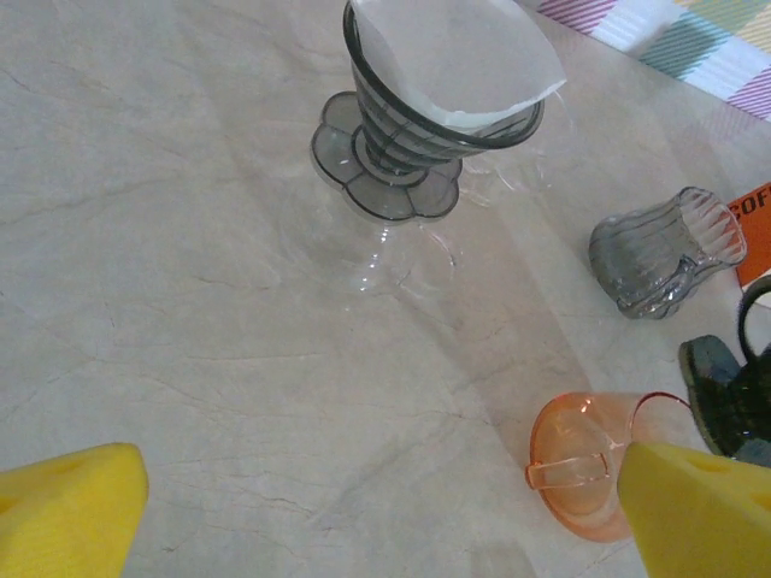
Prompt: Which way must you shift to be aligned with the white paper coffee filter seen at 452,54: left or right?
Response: right

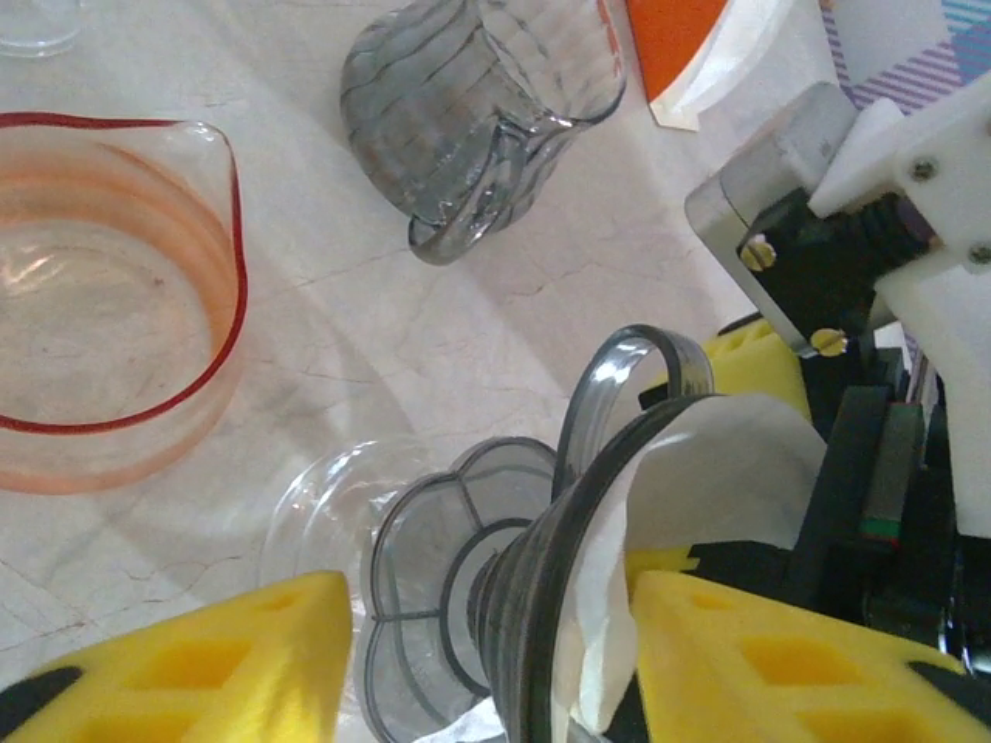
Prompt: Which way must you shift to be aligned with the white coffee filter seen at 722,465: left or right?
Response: right

